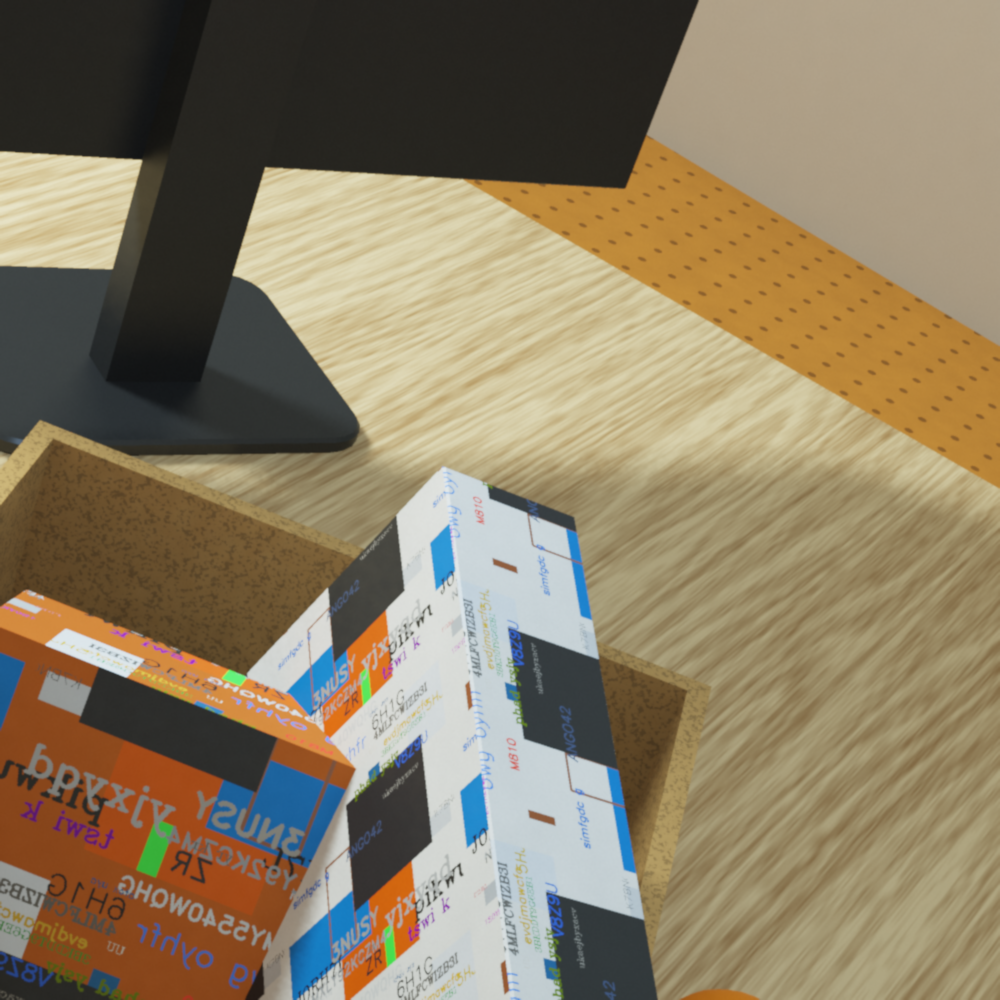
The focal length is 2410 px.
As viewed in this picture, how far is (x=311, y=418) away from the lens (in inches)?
50.97

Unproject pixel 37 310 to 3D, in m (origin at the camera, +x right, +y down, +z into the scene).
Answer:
(-0.248, -0.102, 1.296)

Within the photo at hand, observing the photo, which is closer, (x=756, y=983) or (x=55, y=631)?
(x=55, y=631)

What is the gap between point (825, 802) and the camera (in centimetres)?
117.1

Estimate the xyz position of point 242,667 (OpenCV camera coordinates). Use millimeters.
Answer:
(-110, 72, 1031)

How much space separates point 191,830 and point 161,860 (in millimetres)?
15

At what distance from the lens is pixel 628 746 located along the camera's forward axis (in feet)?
3.32

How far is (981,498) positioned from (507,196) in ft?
6.26

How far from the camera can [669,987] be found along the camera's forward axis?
3.354ft

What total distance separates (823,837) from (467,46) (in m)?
0.45

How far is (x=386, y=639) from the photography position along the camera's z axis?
81.8 centimetres

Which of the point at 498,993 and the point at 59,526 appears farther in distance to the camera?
the point at 59,526

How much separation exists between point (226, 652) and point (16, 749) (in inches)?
8.70

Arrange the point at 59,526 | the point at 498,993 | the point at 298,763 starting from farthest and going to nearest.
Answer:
the point at 59,526
the point at 298,763
the point at 498,993

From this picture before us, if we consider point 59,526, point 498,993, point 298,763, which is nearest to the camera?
point 498,993

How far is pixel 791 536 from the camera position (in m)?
1.38

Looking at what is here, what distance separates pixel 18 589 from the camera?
3.393 ft

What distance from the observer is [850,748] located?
1.22 meters

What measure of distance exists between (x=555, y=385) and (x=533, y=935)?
0.75 m

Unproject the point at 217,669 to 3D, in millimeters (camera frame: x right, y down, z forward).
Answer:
(-101, 60, 860)

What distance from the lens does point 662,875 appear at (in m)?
0.89

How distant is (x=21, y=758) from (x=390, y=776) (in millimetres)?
129

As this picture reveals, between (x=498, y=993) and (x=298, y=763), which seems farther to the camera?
(x=298, y=763)
